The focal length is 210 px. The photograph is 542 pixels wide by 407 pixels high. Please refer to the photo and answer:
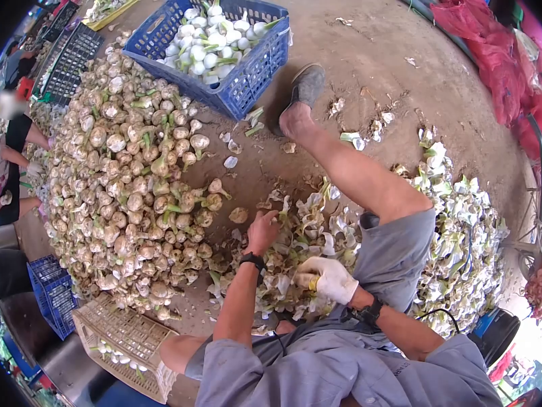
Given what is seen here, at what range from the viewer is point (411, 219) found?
0.307m

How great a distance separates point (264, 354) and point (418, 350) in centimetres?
36.7

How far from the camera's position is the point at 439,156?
0.568 meters

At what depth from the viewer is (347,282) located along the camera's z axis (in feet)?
1.129

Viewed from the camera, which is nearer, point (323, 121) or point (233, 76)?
point (233, 76)

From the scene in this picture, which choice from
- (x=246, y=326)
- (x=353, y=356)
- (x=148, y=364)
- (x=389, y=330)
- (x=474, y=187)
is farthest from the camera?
(x=474, y=187)

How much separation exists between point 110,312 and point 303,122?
112.7 centimetres

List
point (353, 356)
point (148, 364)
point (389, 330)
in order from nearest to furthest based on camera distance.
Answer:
1. point (353, 356)
2. point (389, 330)
3. point (148, 364)

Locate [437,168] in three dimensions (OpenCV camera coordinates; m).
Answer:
(0.603, -0.134, 0.573)

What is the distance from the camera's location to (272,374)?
26.1 cm

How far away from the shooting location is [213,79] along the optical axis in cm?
49.3

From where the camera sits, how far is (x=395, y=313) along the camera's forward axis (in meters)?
0.301

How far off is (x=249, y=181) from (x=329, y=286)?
1.376ft

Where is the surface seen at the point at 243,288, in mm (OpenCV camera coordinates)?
(-61, 185, 429)

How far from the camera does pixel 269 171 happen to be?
65.5 centimetres

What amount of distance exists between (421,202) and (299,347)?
1.291ft

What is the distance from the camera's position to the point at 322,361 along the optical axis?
0.268 m

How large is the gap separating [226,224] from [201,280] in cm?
25.0

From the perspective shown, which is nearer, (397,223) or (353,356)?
(353,356)

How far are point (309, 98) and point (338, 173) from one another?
9.86 inches

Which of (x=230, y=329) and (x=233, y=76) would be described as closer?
(x=230, y=329)

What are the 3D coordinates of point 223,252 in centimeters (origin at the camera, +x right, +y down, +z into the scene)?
(-16.1, 16.3, 68.2)

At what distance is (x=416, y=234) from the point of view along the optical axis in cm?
30.2
